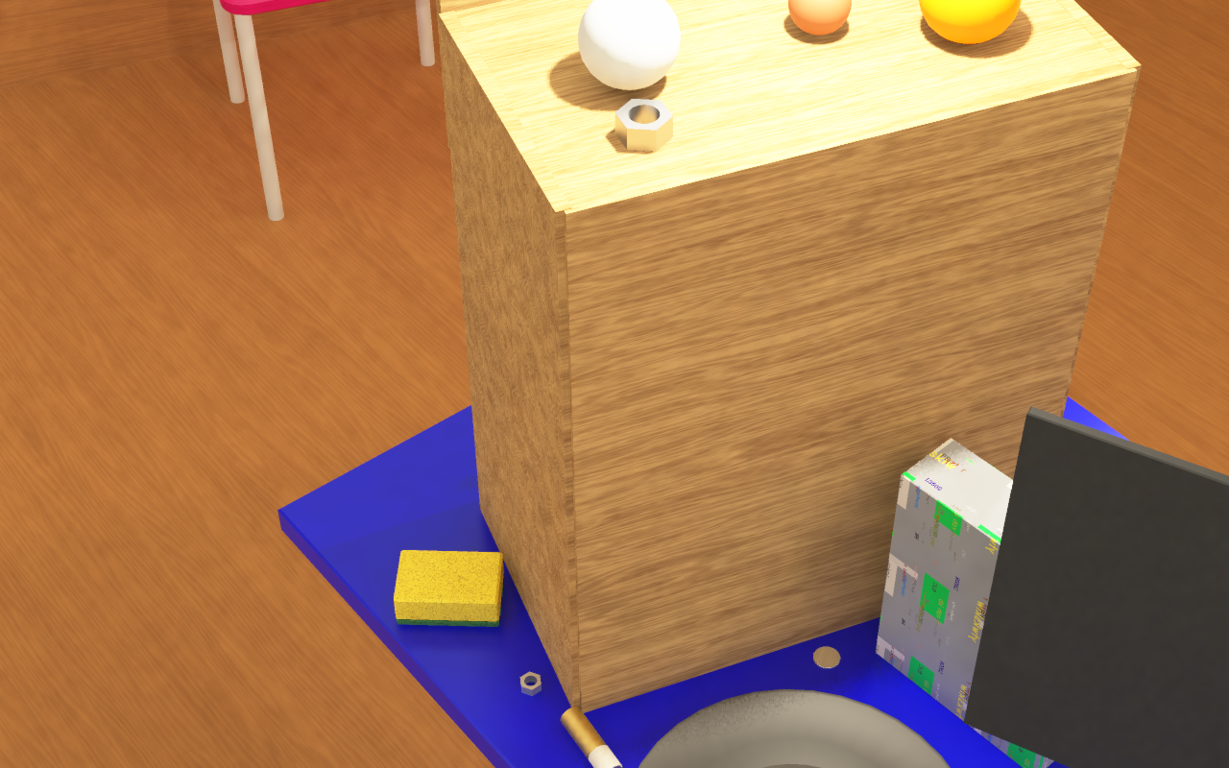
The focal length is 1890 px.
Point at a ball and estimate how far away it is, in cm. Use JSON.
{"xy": [629, 41], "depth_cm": 119.6}
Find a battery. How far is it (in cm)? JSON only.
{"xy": [589, 739], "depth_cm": 146.6}
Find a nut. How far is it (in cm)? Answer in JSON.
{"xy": [531, 688], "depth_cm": 151.3}
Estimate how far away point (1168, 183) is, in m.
3.458
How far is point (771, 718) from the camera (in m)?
1.480
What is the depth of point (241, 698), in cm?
264.1
